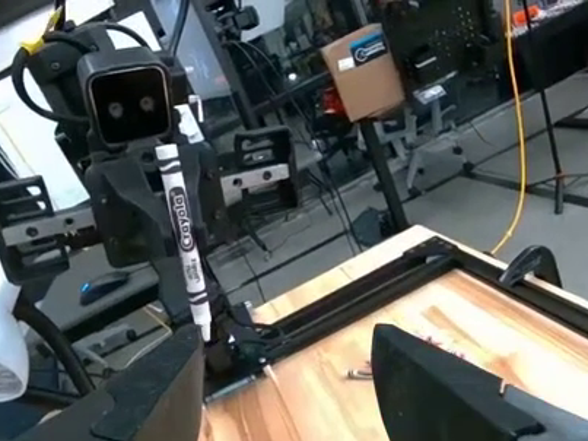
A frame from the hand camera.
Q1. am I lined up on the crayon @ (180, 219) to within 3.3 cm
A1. no

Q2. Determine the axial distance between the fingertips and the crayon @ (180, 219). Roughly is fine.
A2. Approx. 5 in.

